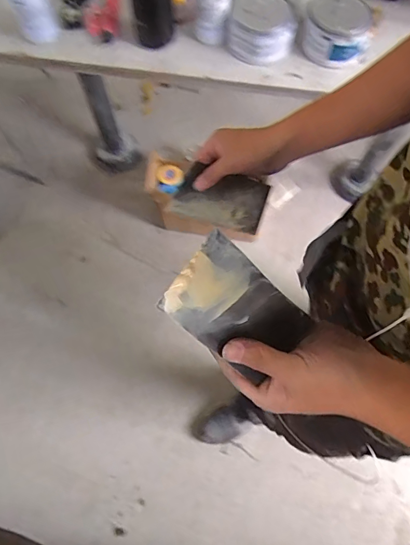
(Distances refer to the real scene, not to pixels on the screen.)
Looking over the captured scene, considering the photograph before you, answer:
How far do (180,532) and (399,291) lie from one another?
1065 millimetres

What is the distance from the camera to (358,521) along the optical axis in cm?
117.1

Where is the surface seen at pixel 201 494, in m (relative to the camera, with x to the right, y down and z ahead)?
(-0.005, 0.599, 1.211)

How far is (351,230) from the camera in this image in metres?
0.47

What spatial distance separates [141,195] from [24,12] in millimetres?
763

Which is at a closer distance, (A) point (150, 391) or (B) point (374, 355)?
(B) point (374, 355)

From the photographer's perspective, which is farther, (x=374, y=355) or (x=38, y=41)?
(x=38, y=41)

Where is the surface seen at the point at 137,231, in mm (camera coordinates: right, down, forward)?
(-228, -148, 1443)

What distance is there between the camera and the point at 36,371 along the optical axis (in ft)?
4.08

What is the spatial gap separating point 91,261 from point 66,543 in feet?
2.48

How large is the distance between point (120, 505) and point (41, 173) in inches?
41.84

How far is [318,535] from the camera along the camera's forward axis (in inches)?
45.53

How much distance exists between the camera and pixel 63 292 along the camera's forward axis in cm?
133.1

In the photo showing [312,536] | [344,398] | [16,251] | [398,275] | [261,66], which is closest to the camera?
[344,398]

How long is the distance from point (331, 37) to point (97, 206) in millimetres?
1000

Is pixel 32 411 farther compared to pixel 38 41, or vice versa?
pixel 32 411

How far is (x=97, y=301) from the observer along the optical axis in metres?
1.32

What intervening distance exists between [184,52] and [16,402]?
1.03 meters

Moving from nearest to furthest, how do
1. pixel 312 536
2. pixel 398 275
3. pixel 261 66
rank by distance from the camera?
pixel 398 275
pixel 261 66
pixel 312 536

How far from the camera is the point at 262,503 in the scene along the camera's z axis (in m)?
1.19

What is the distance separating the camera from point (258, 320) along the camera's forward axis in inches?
13.43

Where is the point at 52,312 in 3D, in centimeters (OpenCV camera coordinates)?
(-45.0, 11.1, 129.4)

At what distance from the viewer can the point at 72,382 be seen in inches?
49.42
